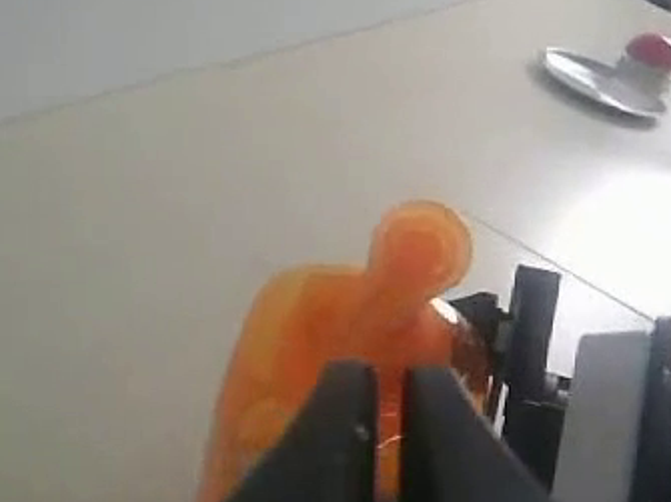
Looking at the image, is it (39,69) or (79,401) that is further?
(39,69)

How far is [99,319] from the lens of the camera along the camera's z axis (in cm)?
59.9

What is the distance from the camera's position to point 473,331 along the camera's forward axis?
1.171 feet

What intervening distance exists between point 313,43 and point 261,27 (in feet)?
0.387

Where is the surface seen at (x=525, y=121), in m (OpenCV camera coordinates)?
(0.206, -0.141, 1.053)

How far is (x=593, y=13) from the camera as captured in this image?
4.936ft

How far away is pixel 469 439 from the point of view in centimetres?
9.7

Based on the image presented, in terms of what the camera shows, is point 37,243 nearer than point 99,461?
No

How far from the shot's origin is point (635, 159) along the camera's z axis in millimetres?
1062

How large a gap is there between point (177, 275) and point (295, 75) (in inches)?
14.92

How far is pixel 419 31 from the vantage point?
119.3 centimetres

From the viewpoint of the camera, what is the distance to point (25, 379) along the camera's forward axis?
54.4 cm

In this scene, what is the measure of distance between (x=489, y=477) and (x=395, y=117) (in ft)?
2.909

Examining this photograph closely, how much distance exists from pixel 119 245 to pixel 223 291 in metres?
0.076

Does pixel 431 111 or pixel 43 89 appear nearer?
pixel 43 89

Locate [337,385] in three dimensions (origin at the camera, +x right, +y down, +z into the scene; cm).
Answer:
(0.0, 1.5, 11.1)

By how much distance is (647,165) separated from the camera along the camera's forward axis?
1.055 metres

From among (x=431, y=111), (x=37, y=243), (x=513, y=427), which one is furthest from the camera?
(x=431, y=111)

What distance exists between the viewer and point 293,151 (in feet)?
2.760

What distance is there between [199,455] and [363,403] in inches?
17.35

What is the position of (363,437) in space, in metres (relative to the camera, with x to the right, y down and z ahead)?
(0.003, 0.018, 0.098)

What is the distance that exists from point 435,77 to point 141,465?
2.223 ft

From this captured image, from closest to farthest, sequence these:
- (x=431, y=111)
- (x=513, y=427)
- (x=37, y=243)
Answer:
(x=513, y=427) → (x=37, y=243) → (x=431, y=111)
